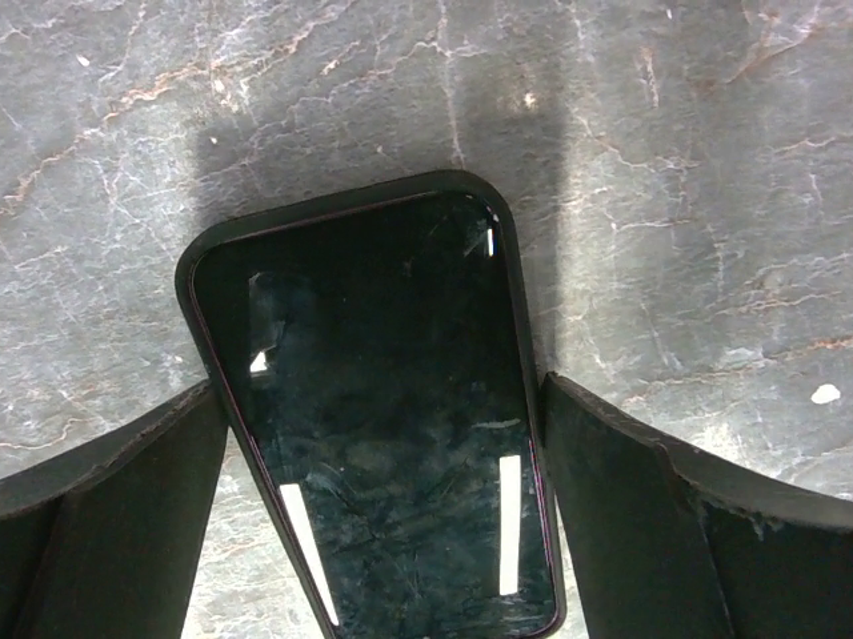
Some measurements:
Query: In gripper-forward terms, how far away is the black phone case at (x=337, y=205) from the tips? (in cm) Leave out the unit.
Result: 1.7
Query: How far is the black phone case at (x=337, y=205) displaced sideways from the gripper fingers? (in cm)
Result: 1.0 to the left
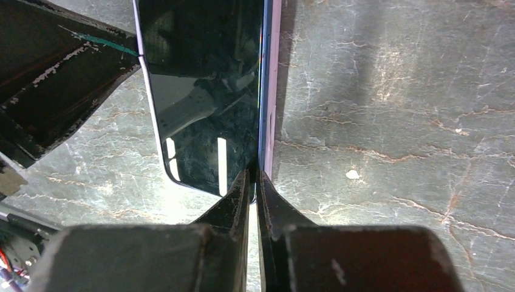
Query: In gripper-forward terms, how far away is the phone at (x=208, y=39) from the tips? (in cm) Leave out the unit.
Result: 4.5
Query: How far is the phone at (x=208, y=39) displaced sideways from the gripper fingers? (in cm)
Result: 2.2 to the left
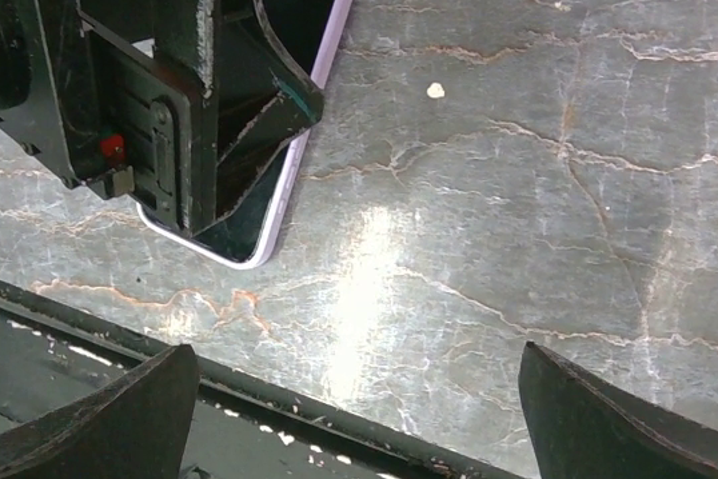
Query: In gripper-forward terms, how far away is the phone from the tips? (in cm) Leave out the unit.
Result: 15.3
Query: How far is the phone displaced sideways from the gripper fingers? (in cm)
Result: 2.0 to the left
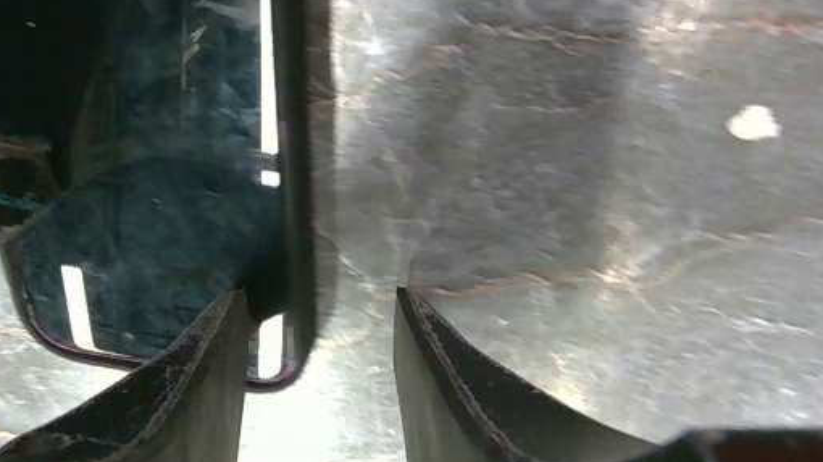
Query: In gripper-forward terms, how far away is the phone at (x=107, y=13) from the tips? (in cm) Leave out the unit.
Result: 3.1
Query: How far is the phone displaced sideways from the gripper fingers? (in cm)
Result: 3.9 to the left
